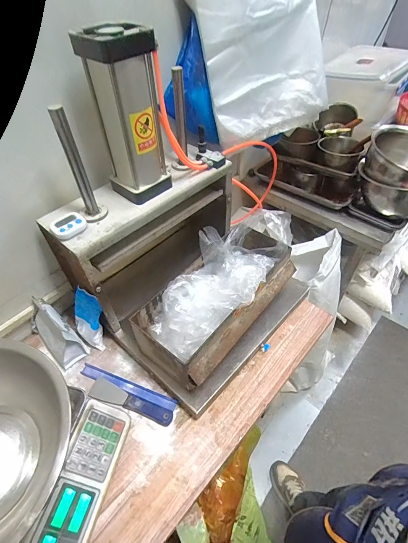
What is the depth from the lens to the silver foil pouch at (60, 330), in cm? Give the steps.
Edges: (32, 298), (82, 358)
Physical span across the line of sight ≈ 20.6 cm
Apparent span = √((82 − 32)² + (358 − 298)²) = 78 px
Focal length ≈ 310 px
Distance from the camera = focal length × physical span ÷ apparent span = 310 × 20.6 ÷ 78 = 81.9 cm
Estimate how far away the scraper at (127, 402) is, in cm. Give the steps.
Edges: (92, 385), (170, 424)
Physical span across the line of sight ≈ 20.5 cm
Apparent span = √((170 − 92)² + (424 − 385)²) = 87 px
Distance from the camera = focal length × physical span ÷ apparent span = 310 × 20.5 ÷ 87 = 73.0 cm
